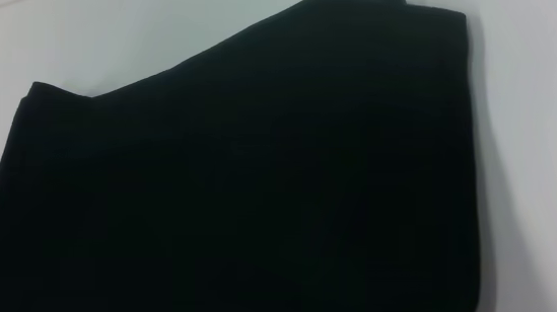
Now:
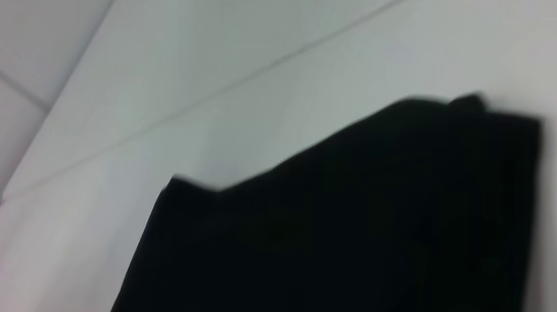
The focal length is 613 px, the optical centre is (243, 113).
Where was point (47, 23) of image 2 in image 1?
out of view
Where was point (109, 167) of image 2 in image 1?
[8, 33]
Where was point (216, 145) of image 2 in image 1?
[158, 35]
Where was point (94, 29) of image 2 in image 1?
out of view
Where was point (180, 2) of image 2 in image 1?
out of view
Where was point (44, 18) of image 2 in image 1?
out of view
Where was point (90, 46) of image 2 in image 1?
out of view
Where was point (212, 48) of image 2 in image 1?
out of view
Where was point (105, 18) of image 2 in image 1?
out of view
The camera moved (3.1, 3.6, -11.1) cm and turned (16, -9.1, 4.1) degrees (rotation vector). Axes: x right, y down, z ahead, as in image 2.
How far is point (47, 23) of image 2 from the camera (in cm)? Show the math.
Match in image 1: out of view, so can't triangulate
Depth ≈ 103.6 cm
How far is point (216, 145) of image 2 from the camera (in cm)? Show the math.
Match in image 1: (158, 35)
Lens distortion: small
Corrected for the turn = (158, 35) rotated by (-16, 9.1, -4.1) degrees = (257, 210)
Shift in y = 210 - 145 = 65 px
Pixels from centre = 210 - 113 = 97 px
Depth = (focal length * move down - pixels from centre * move ahead) / shift = (613 * 3.6 - 97 * (-11.1)) / 65 = (2206.8 - (-1076.7)) / 65 = 3283.5 / 65 = 50.5 cm
